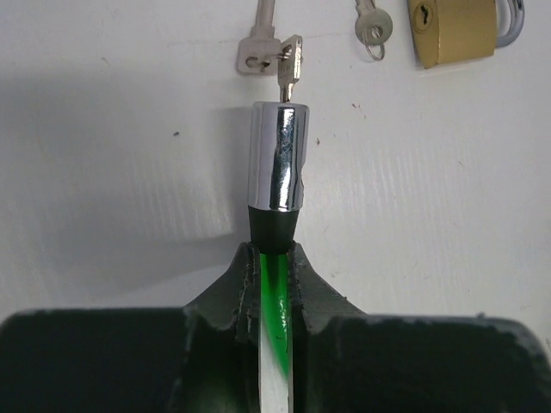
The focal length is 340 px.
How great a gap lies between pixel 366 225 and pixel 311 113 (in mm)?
63

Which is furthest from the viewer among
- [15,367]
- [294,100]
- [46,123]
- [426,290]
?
[426,290]

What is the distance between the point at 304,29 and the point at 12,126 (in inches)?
4.98

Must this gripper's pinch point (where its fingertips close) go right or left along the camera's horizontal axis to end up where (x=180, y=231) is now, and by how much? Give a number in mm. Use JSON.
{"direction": "left", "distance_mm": 41}

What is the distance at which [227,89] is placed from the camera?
0.481ft

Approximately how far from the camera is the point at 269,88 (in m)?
0.152

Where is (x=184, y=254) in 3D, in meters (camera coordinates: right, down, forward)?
(-0.039, 0.019, 0.146)

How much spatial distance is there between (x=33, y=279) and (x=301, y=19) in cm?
15.8

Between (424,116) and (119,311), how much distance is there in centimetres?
18.5

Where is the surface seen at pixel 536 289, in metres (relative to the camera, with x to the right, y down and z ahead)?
(0.172, 0.053, 0.220)

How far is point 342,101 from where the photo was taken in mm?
165

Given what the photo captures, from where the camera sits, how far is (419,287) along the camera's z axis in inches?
7.43

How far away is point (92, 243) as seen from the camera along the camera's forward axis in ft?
0.439

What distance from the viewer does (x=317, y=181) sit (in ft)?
0.536

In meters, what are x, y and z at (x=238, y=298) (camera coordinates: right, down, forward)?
(-0.009, 0.022, 0.085)

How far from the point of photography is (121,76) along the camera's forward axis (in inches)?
5.23

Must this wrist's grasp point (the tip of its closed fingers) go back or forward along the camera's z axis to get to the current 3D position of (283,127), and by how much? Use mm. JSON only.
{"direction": "back", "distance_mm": 32}

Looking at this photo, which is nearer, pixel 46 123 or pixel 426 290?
pixel 46 123

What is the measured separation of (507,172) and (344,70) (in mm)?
124

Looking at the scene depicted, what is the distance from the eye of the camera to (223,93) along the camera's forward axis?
146mm

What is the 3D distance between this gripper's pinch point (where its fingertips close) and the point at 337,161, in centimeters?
5.4

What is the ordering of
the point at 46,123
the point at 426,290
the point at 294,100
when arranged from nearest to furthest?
1. the point at 46,123
2. the point at 294,100
3. the point at 426,290

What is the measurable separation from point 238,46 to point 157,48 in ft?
0.111

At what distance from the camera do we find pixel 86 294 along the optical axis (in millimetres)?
135

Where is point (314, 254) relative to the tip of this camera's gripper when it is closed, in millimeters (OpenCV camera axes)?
(19, 4, 17)

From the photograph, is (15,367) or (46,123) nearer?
(15,367)

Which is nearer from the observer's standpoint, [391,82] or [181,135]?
[181,135]
